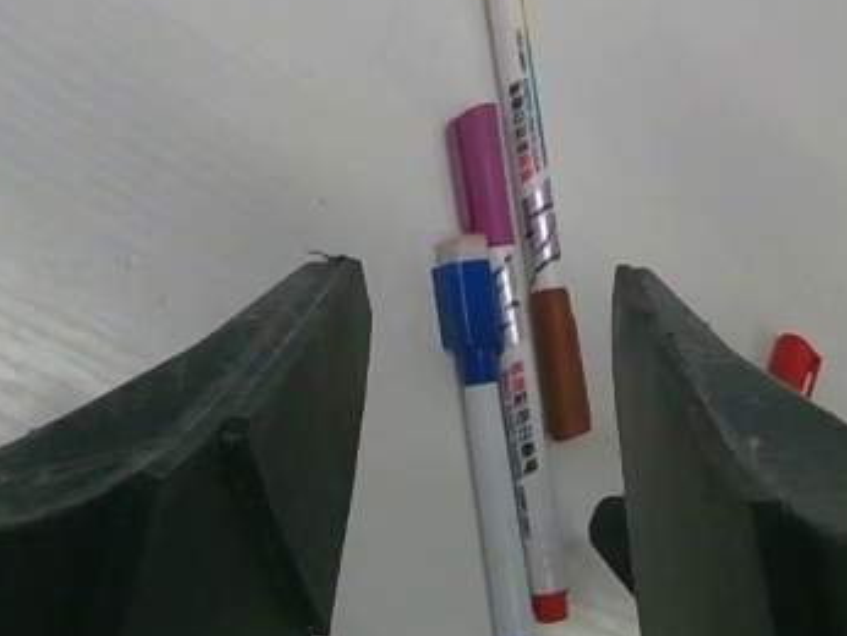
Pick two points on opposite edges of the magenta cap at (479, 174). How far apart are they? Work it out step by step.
Actual size ~ 3.9 cm
Edges: (470, 108), (489, 243)
Size in pixels = sqrt((489 - 470)**2 + (243 - 108)**2) = 136 px
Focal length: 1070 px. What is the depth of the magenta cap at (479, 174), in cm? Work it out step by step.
Distance = focal length * actual size / size in pixels = 1070 * 3.9 / 136 = 30.7 cm
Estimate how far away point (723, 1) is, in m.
0.379
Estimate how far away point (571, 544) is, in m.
0.292
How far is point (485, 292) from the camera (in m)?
0.289
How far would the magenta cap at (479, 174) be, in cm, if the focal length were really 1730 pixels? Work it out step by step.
Distance = focal length * actual size / size in pixels = 1730 * 3.9 / 136 = 49.6 cm
